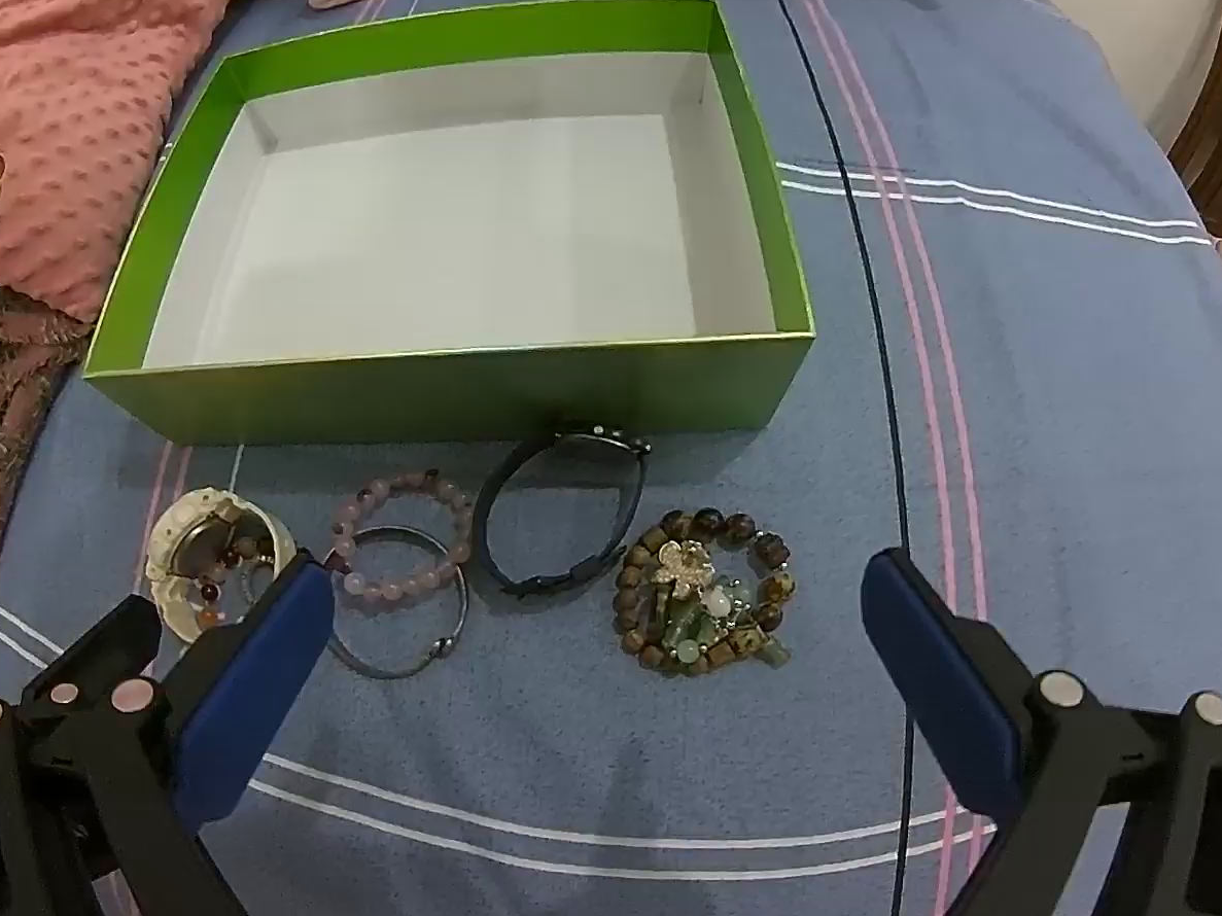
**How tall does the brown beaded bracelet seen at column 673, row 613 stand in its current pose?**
0.6 inches

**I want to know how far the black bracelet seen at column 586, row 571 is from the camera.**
8.8 inches

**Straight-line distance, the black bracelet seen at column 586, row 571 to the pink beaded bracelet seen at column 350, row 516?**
3.8 inches

